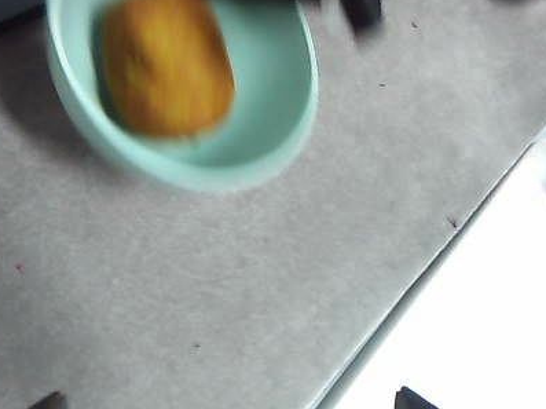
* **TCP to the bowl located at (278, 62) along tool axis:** 9 inches.
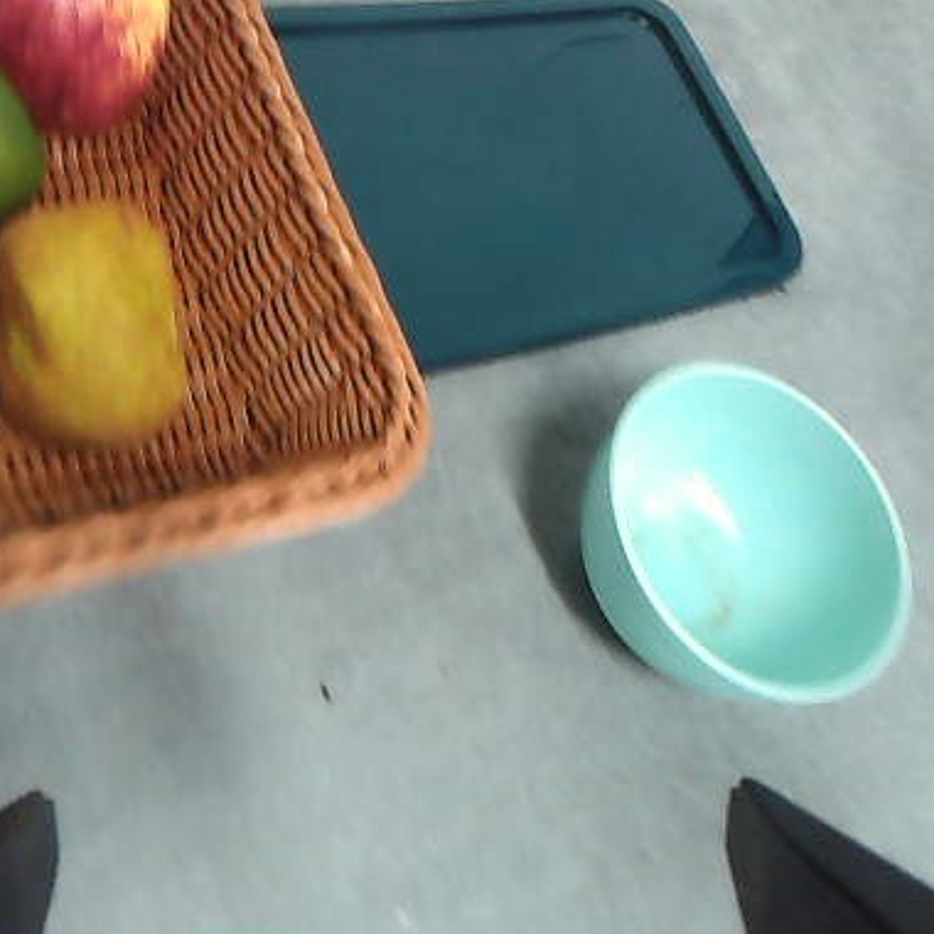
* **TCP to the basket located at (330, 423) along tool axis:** 9 inches.
